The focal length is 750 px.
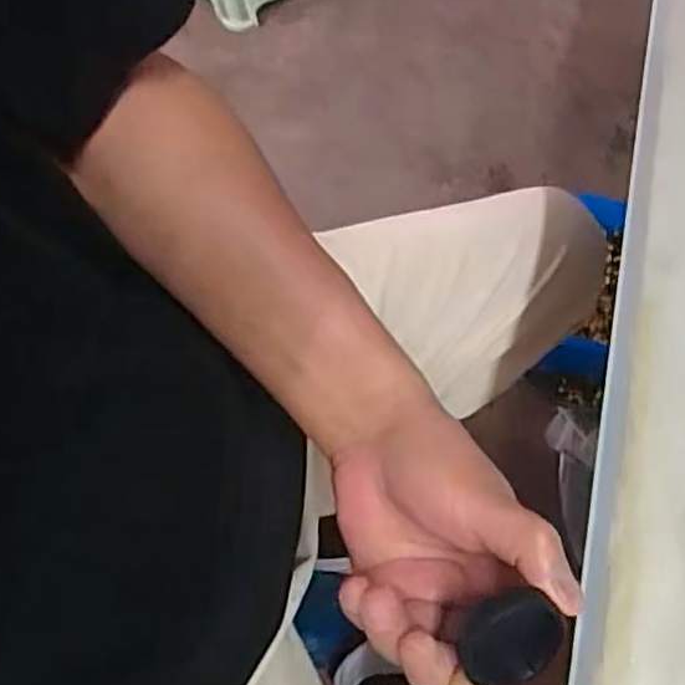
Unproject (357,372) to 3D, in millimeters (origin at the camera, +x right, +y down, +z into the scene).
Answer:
(10, 13, 366)

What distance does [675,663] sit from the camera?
361mm

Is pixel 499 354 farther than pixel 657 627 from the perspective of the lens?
Yes

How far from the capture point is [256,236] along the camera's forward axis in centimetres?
37.1

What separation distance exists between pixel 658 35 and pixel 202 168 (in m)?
0.32

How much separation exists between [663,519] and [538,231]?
0.30 m

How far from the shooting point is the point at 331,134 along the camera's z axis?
140.0 centimetres

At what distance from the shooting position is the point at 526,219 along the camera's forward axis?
0.62 meters

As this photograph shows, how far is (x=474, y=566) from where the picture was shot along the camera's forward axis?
0.35m

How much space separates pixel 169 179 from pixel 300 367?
110 millimetres

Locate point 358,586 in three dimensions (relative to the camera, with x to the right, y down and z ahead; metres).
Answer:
(0.009, 0.095, 0.310)

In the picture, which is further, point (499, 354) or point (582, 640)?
point (499, 354)

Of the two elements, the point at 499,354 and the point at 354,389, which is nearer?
the point at 354,389

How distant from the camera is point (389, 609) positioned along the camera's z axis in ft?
1.00

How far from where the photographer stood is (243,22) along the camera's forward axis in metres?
1.41

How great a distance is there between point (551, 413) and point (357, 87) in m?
0.71

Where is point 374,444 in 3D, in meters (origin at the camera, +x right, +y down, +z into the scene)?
(0.018, 0.046, 0.355)

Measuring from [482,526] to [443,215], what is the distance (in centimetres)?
37.7

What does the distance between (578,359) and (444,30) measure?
0.73m

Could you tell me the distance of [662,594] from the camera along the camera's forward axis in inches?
14.59

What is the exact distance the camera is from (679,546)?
373mm
